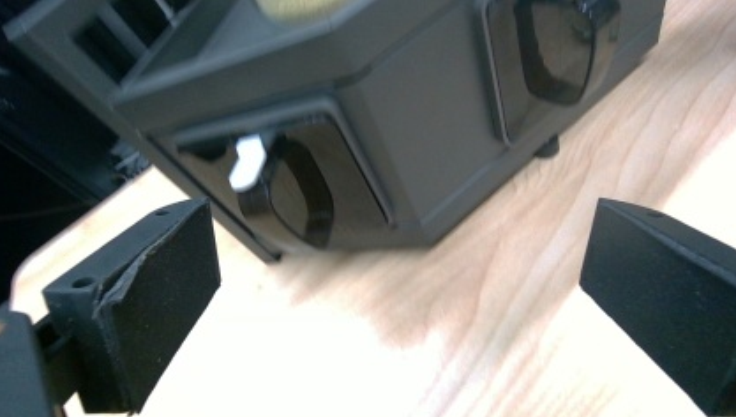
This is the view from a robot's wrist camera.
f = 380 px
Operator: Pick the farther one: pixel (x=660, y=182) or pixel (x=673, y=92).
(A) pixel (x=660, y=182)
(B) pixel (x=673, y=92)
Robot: (B)
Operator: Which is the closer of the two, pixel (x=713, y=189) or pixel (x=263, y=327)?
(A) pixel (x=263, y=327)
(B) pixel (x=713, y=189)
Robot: (B)
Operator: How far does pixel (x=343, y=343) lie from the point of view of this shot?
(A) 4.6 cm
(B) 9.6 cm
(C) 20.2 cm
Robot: (C)
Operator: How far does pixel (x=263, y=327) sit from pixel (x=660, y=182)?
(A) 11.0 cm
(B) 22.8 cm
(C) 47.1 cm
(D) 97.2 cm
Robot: (B)
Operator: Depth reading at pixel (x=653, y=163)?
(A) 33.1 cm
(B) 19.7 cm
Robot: (B)
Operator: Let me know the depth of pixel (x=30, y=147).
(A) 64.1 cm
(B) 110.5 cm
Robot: (B)
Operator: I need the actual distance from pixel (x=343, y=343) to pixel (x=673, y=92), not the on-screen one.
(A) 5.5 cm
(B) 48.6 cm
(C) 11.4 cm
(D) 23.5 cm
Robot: (D)
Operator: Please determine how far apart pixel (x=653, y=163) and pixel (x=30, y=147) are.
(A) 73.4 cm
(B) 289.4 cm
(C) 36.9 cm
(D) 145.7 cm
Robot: (D)
